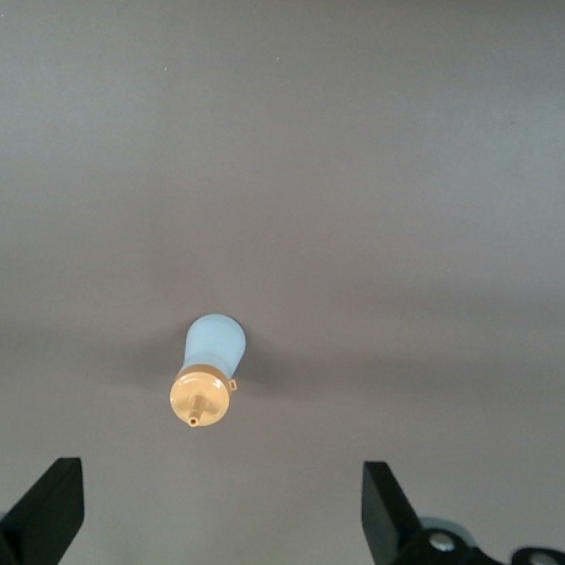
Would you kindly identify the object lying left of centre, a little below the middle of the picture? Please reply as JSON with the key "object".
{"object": "squeeze bottle"}
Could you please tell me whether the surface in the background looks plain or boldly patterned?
Plain, with faint specks
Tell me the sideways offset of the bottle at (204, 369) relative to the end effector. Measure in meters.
left by 0.034 metres
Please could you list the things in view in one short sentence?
A pale blue bottle with an orange-yellow cap lies on a plain grey surface, with two black gripper fingers at the bottom edge.
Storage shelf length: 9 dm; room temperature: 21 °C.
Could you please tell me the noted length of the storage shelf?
9 dm
